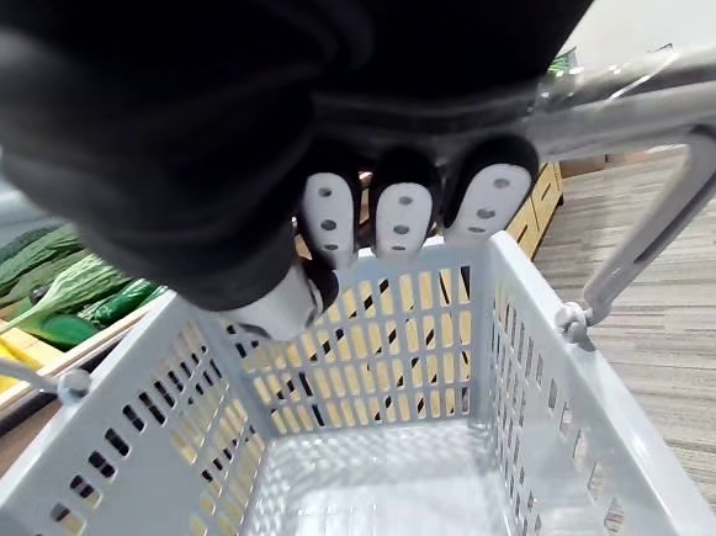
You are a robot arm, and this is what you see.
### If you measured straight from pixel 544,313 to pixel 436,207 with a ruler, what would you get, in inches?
Straight line: 4.1 in.

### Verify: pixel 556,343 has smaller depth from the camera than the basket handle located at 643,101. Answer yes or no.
No

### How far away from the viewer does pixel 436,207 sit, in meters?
0.080 m from the camera.

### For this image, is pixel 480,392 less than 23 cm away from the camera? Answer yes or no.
No

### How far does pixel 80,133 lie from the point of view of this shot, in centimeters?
Depth: 4.5 cm.

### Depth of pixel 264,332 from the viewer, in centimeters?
It's roughly 9.9 cm from the lens.

